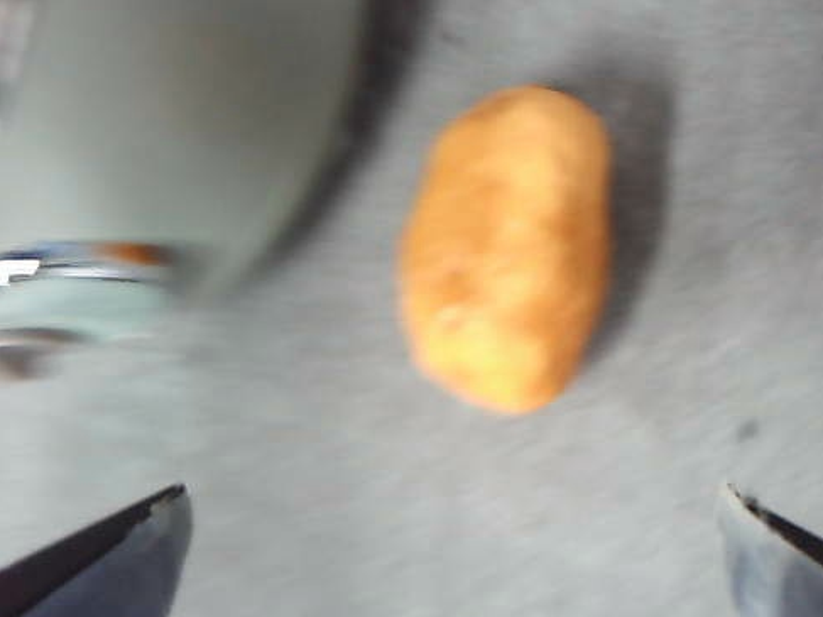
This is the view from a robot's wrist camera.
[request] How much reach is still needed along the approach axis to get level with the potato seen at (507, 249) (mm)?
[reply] Estimated 92mm.
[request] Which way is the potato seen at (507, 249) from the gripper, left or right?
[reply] Right.
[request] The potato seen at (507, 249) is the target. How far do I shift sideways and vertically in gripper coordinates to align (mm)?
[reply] Go 11mm right and 25mm up.
